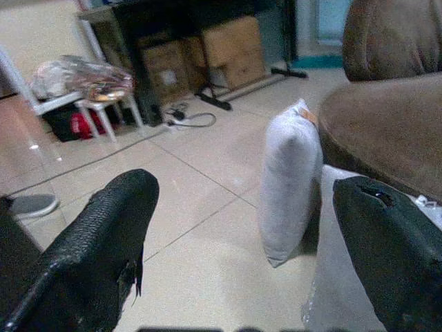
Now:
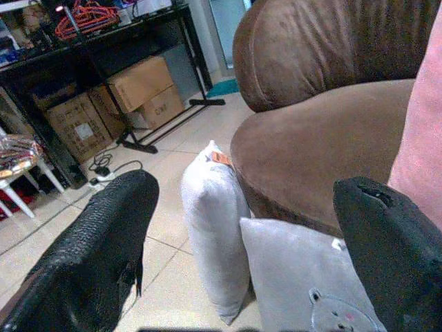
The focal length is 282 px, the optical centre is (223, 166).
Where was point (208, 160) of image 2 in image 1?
[296, 114]
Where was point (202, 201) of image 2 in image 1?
[288, 144]
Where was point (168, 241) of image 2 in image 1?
[230, 188]
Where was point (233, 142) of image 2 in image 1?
[324, 103]
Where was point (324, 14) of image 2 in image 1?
out of view
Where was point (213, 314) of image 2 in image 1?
[261, 255]
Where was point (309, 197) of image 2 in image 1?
[399, 160]
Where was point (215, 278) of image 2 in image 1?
[275, 222]
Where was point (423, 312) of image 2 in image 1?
on the gripper
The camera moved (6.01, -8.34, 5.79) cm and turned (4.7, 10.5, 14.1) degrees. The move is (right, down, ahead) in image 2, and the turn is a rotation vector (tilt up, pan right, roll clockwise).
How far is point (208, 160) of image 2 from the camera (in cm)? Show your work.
Same point in image 1: (296, 114)
Lens distortion: small
With the camera's turn undone = (296, 114) rotated by (-4.7, -10.5, -14.1) degrees = (231, 129)
Disparity in y = 129 - 160 = -31 px
Pixels from centre = 129 - 166 = -37 px
Depth = (focal length * move down - pixels from centre * move ahead) / disparity = (282 * (-8.34) - (-37) * 5.79) / (-31) = (-2351.88 - (-214.23)) / (-31) = -2137.65 / (-31) = 69.0 cm
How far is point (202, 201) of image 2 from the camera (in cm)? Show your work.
Same point in image 1: (288, 144)
Lens distortion: small
With the camera's turn undone = (288, 144) rotated by (-4.7, -10.5, -14.1) degrees = (231, 159)
Disparity in y = 159 - 201 = -42 px
Pixels from centre = 159 - 166 = -7 px
Depth = (focal length * move down - pixels from centre * move ahead) / disparity = (282 * (-8.34) - (-7) * 5.79) / (-42) = (-2351.88 - (-40.53)) / (-42) = -2311.35 / (-42) = 55.0 cm
